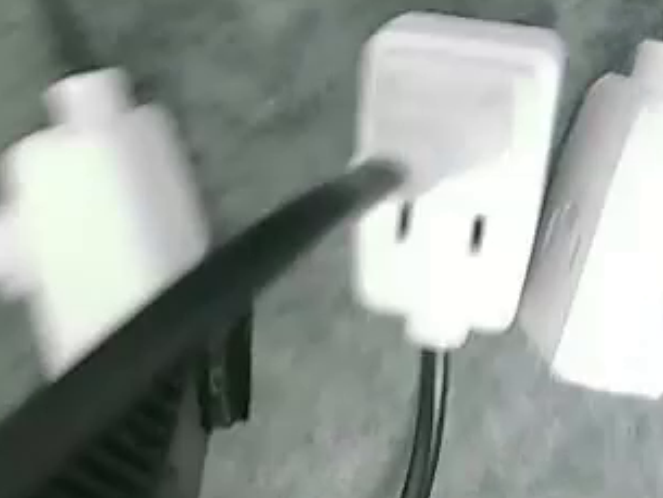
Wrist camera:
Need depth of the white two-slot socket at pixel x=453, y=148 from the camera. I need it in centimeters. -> 14cm.
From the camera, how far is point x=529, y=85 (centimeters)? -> 14cm.
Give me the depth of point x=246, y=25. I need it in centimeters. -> 17cm.
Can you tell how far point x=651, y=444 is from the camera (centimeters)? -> 21cm.
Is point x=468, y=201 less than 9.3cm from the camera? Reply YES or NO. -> NO.
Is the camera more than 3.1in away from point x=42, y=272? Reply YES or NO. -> YES.
